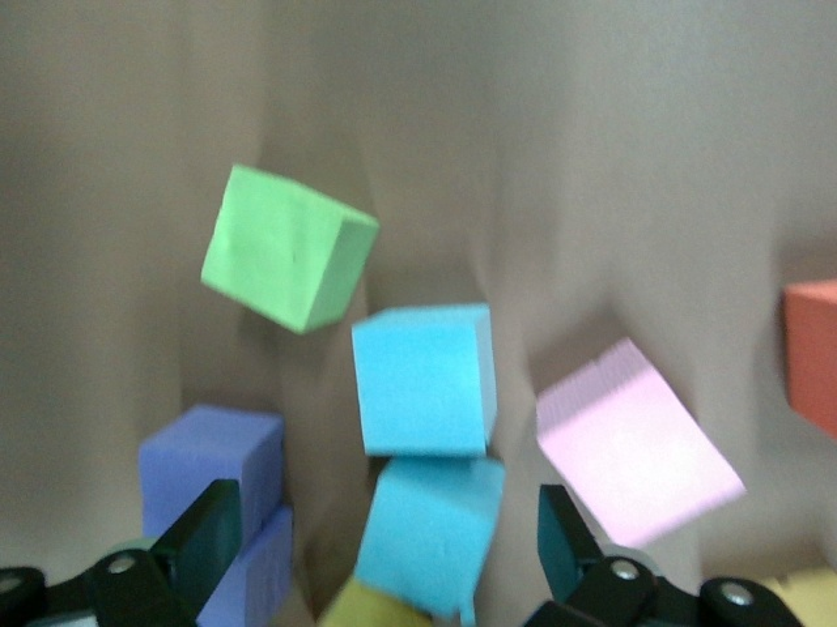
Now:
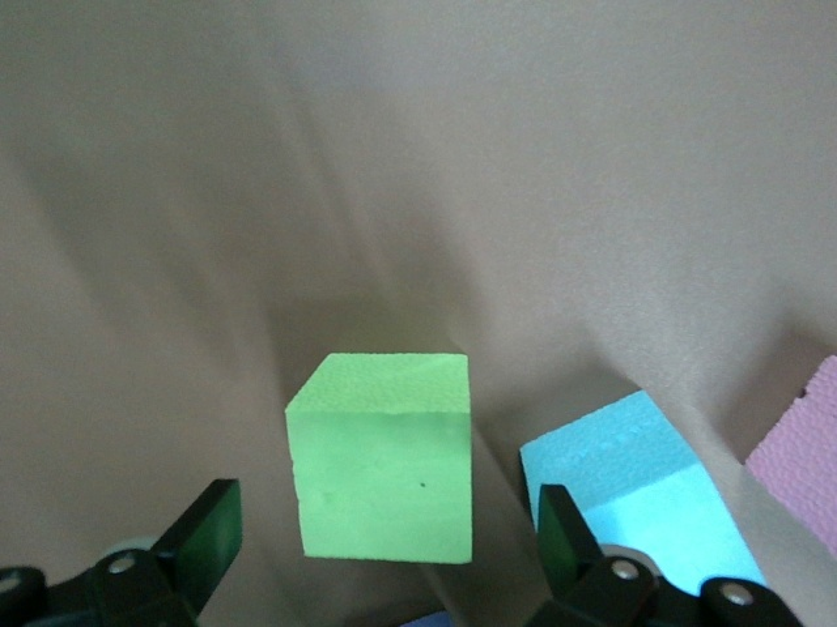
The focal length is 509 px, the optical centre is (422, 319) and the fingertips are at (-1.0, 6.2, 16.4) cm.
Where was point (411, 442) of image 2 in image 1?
[299, 225]
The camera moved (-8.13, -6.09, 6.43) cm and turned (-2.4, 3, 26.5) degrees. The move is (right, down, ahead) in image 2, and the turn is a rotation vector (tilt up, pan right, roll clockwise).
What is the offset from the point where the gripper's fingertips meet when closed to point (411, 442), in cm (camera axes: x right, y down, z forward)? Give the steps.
Same point in image 1: (299, 225)
Lens distortion: small
Without the rotation = (299, 225) rotated by (2.4, -3, -26.5) degrees = (236, 274)
Shift in x = 236 − 411 = -175 px
Pixels from centre = 236 − 422 = -186 px
Depth = (focal length × move right − pixels from centre × move ahead) / shift = (509 × (-8.13) − (-186) × 6.43) / (-175) = (-4138.17 − (-1195.98)) / (-175) = -2942.19 / (-175) = 16.8 cm
Right of the camera = (x − centre x) × depth / focal length = (411 − 422) × 16.8 / 509 = -0.4 cm
Down from the camera = (y − centre y) × depth / focal length = (442 − 319) × 16.8 / 509 = 4.1 cm
Offset = (right, down, depth) − fingertips = (-0.4, 4.1, 16.8) − (-1.0, 6.2, 16.4) = (0.6, -2.1, 0.4) cm
Would the fingertips close on that exact spot? no
